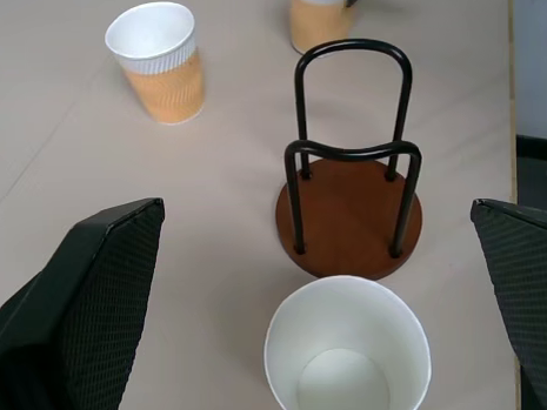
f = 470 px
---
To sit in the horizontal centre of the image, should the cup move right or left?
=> right
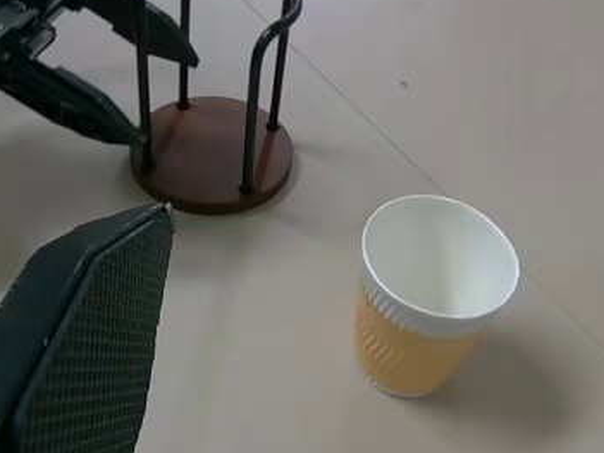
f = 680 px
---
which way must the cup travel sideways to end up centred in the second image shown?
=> left
